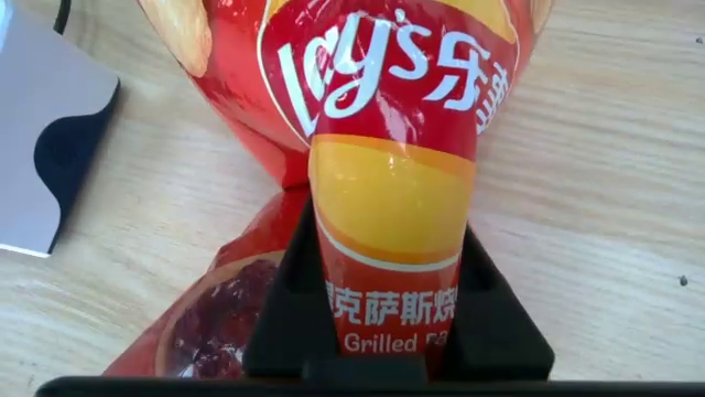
What depth does the camera see point x=655, y=322 at in metres? Answer in JSON.
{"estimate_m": 0.157}
Estimate, in the real 3D scene, the distance from point x=23, y=287 to point x=655, y=322. In metres, please. Answer in JSON.
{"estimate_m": 0.312}
0.1 metres: is point x=132, y=269 farther than that from the camera? Answer in JSON.
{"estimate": true}
What's the z-distance of point x=23, y=287 from the camera in metres? Answer in JSON.
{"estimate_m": 0.192}
Looking at this photo, what's the depth of point x=565, y=343 in metres? Answer in JSON.
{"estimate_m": 0.157}
Tell me how far into the scene point x=520, y=226 sits, measured from the camera. In metres, please. Answer in JSON.
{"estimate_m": 0.170}
